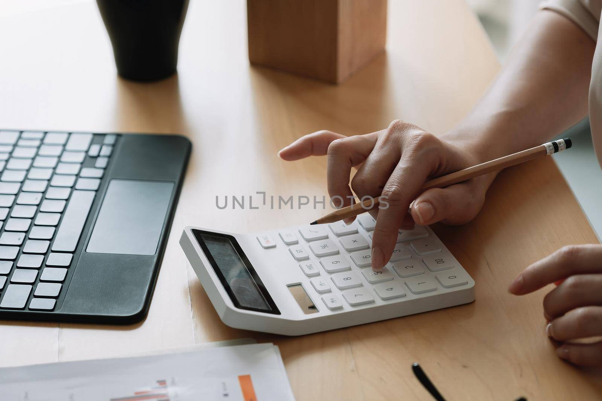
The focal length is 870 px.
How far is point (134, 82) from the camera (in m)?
0.779
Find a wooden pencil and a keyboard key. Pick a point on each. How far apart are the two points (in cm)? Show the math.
Wooden pencil: at (456, 177), depth: about 56.5 cm
Keyboard key: at (72, 221), depth: about 59.1 cm
Difference across the image: about 25.6 cm
Depth difference = 59.1 - 56.5 = 2.6 cm
Total distance = sqrt(difference across the image^2 + depth difference^2) = sqrt(25.6^2 + 2.6^2) = 25.7 cm
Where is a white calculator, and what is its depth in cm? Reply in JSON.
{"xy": [322, 275], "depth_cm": 53.7}
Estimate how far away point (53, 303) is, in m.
0.523
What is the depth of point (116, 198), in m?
0.617
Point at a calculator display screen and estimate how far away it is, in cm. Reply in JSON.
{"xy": [235, 272], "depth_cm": 52.9}
